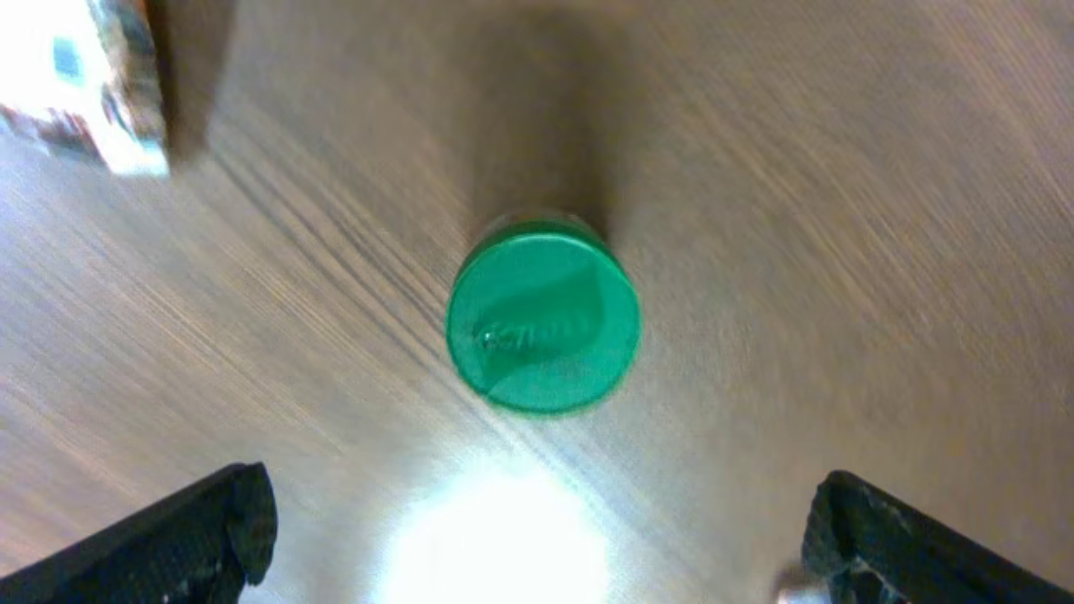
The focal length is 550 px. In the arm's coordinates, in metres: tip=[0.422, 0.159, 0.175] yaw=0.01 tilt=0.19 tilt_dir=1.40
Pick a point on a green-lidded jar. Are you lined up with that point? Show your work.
Green-lidded jar: at (542, 307)
Where the gripper would land: (524, 339)
Error right in the picture: about 0.006 m
Error up in the picture: about 0.011 m
Picture right, in the arm's axes = (cos(yaw), sin(yaw)) = (cos(0.01), sin(0.01)) = (1.000, 0.010)
Picture up, in the arm's axes = (-sin(yaw), cos(yaw)) = (-0.010, 1.000)
Move = error right * picture right + error up * picture up = 0.006 * (1.000, 0.010) + 0.011 * (-0.010, 1.000) = (0.006, 0.011) m
New position = tip + move = (0.422, 0.159) + (0.006, 0.011) = (0.428, 0.170) m
Distance to move = sqrt(0.006^2 + 0.011^2) = 0.013 m
Lined up (within 0.02 m)? 0.013 < 0.02, so yes
